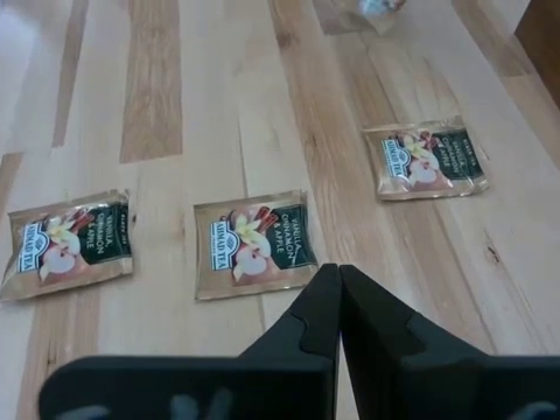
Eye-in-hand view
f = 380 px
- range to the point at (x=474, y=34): 336 mm.
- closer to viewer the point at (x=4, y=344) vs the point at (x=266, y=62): The point at (x=4, y=344).
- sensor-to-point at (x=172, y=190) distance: 266 mm.
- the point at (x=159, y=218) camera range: 256 mm.
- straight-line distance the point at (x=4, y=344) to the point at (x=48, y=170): 122 mm.
